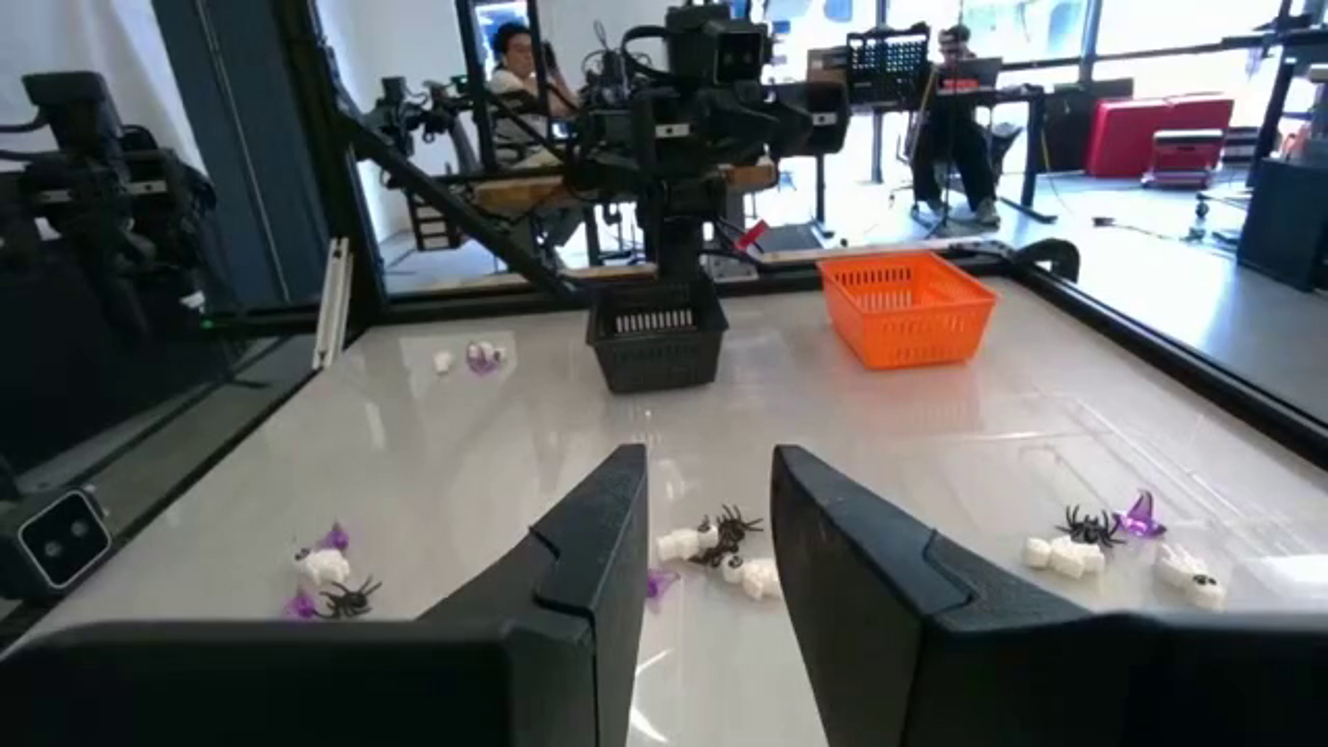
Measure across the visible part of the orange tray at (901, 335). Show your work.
Real span ≈ 13.7 cm
Opposite edges: (831, 316), (994, 301)
Span in pixels = √((994 − 831)² + (316 − 301)²) = 164 px
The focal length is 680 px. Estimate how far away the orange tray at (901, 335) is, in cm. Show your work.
Distance from the camera = focal length × real span ÷ span in pixels = 680 × 13.7 ÷ 164 = 56.8 cm
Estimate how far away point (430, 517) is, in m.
0.416
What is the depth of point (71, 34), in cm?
207.1
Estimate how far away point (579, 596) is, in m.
0.062
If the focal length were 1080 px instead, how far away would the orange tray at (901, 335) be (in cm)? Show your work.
Distance from the camera = focal length × real span ÷ span in pixels = 1080 × 13.7 ÷ 164 = 90.2 cm
